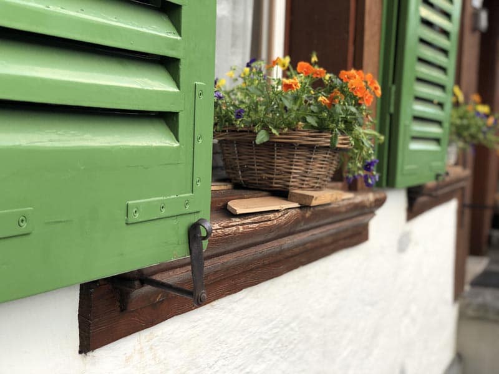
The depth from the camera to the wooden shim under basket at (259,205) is 1874 mm.
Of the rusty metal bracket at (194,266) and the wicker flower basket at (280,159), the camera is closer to the rusty metal bracket.
